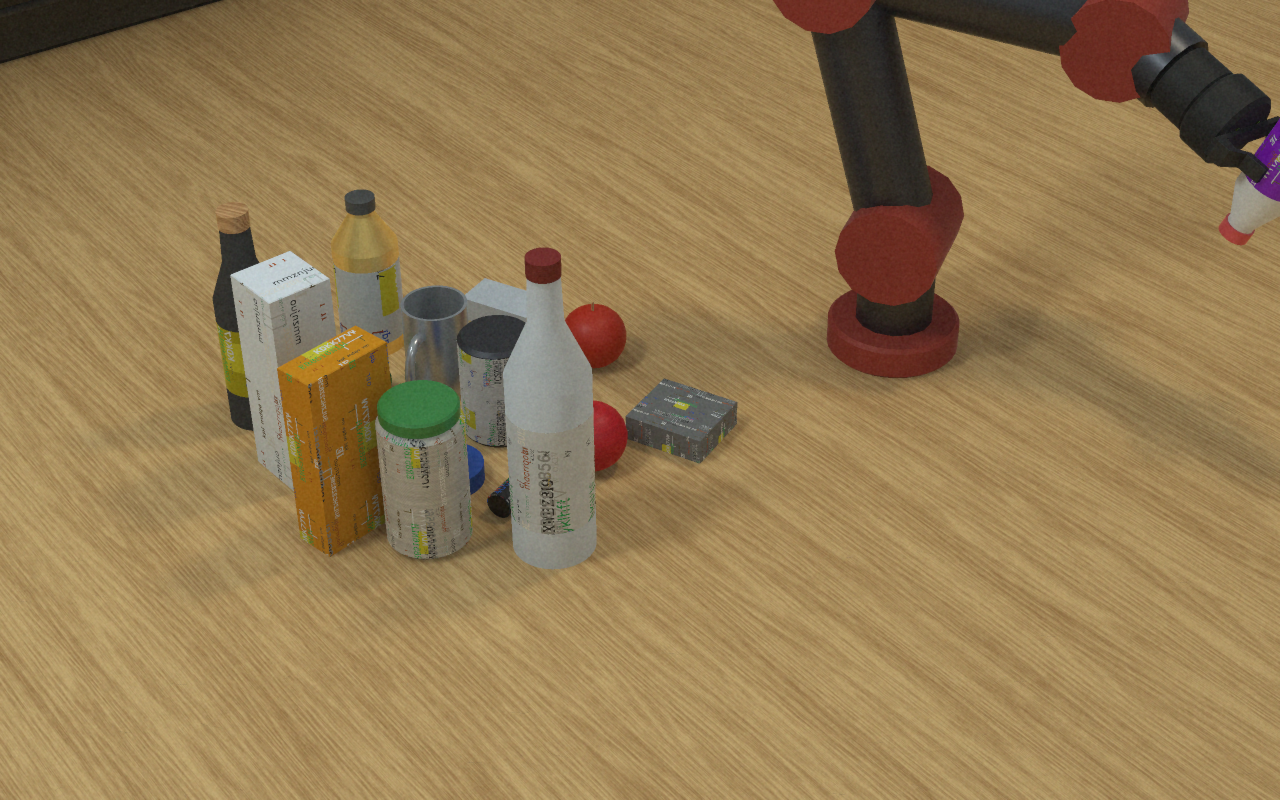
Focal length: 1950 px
the spot at pixel (549, 540) depth estimate (m): 1.7
viewer distance to the bottle at (549, 428) (m): 1.7
sensor-to-box at (336, 437) distance (m): 1.7
the jar at (424, 469) range from camera (m): 1.7
far object the spot at pixel (1053, 170) vs the spot at pixel (433, 531): spot at pixel (1053, 170)
the spot at pixel (626, 285) range from camera (m): 2.1
farther target (the spot at pixel (312, 465), the spot at pixel (422, 129)): spot at pixel (422, 129)
